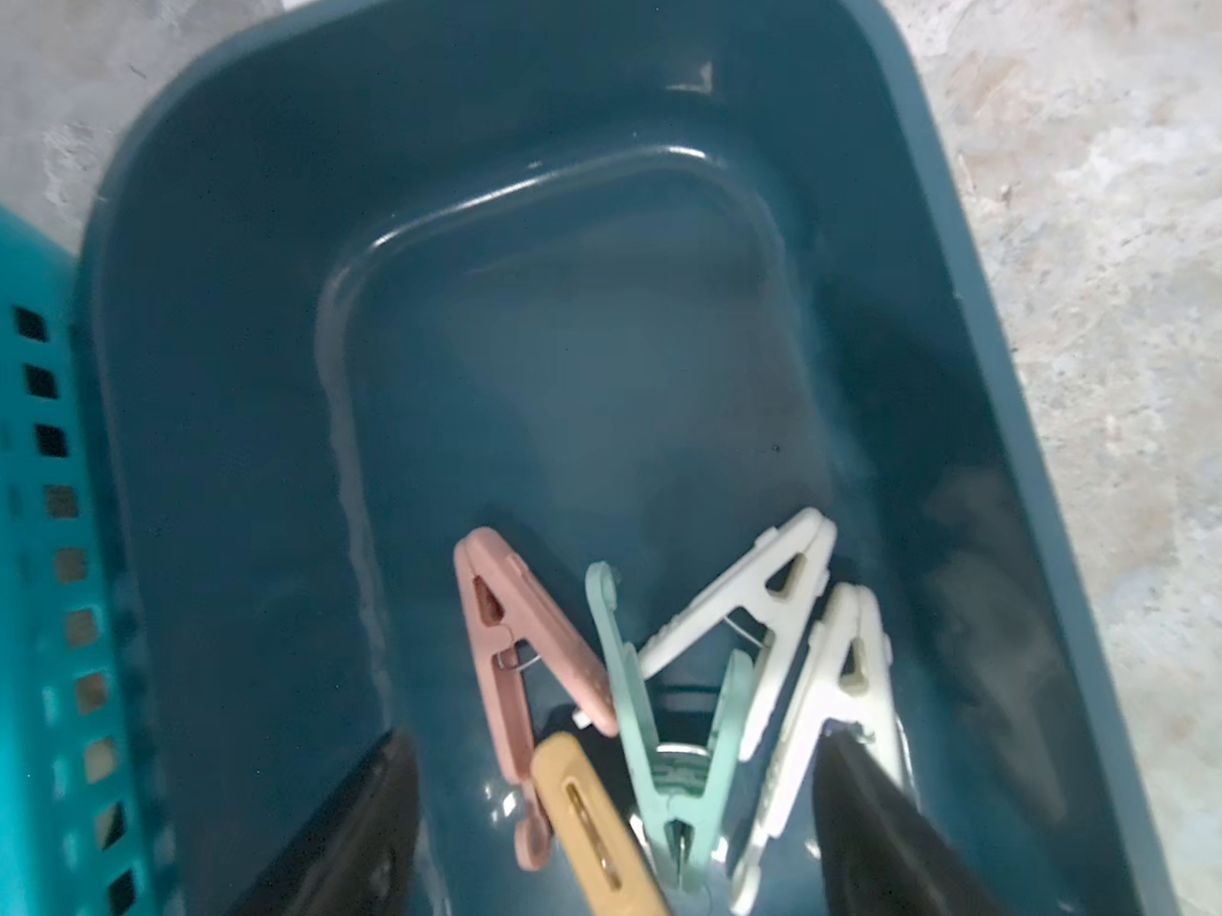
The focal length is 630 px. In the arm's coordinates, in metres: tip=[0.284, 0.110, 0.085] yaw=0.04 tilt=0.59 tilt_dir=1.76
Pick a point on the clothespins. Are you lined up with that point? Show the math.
Clothespins: at (630, 693)
Where the gripper would land: (660, 659)
Gap right in the image ~ -0.007 m
Gap up in the image ~ -0.008 m
Image right, in the arm's axes = (cos(yaw), sin(yaw)) = (cos(0.04), sin(0.04)) = (0.999, 0.040)
Image up, in the arm's axes = (-sin(yaw), cos(yaw)) = (-0.040, 0.999)
Move = gap right * image right + gap up * image up = -0.007 * (0.999, 0.040) + (-0.008) * (-0.040, 0.999) = (-0.007, -0.008) m
Target = tip + move = (0.284, 0.110) + (-0.007, -0.008) = (0.277, 0.102) m
Length of the move = sqrt((-0.007)**2 + (-0.008)**2) = 0.011 m
Lined up (within 0.02 m)? 0.011 < 0.02, so yes
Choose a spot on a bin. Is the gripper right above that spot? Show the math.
Bin: at (548, 92)
Where the gripper would land: (660, 659)
Gap right in the image ~ -0.027 m
Gap up in the image ~ 0.132 m
Image right, in the arm's axes = (cos(yaw), sin(yaw)) = (cos(0.04), sin(0.04)) = (0.999, 0.040)
Image up, in the arm's axes = (-sin(yaw), cos(yaw)) = (-0.040, 0.999)
Move = gap right * image right + gap up * image up = -0.027 * (0.999, 0.040) + 0.132 * (-0.040, 0.999) = (-0.032, 0.131) m
Target = tip + move = (0.284, 0.110) + (-0.032, 0.131) = (0.252, 0.241) m
Length of the move = sqrt((-0.032)**2 + 0.131**2) = 0.135 m
Lined up (within 0.02 m)? 0.135 >= 0.02, so no
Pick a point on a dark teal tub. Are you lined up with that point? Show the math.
Dark teal tub: at (240, 239)
Where the gripper would land: (660, 659)
Gap right in the image ~ -0.101 m
Gap up in the image ~ 0.095 m
Image right, in the arm's axes = (cos(yaw), sin(yaw)) = (cos(0.04), sin(0.04)) = (0.999, 0.040)
Image up, in the arm's axes = (-sin(yaw), cos(yaw)) = (-0.040, 0.999)
Move = gap right * image right + gap up * image up = -0.101 * (0.999, 0.040) + 0.095 * (-0.040, 0.999) = (-0.105, 0.091) m
Target = tip + move = (0.284, 0.110) + (-0.105, 0.091) = (0.179, 0.201) m
Length of the move = sqrt((-0.105)**2 + 0.091**2) = 0.139 m
Lined up (within 0.02 m)? 0.139 >= 0.02, so no
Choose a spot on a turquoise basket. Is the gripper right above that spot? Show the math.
Turquoise basket: at (15, 625)
Where the gripper would land: (660, 659)
Gap right in the image ~ -0.088 m
Gap up in the image ~ 0.021 m
Image right, in the arm's axes = (cos(yaw), sin(yaw)) = (cos(0.04), sin(0.04)) = (0.999, 0.040)
Image up, in the arm's axes = (-sin(yaw), cos(yaw)) = (-0.040, 0.999)
Move = gap right * image right + gap up * image up = -0.088 * (0.999, 0.040) + 0.021 * (-0.040, 0.999) = (-0.089, 0.017) m
Target = tip + move = (0.284, 0.110) + (-0.089, 0.017) = (0.195, 0.127) m
Length of the move = sqrt((-0.089)**2 + 0.017**2) = 0.091 m
Lined up (within 0.02 m)? 0.091 >= 0.02, so no
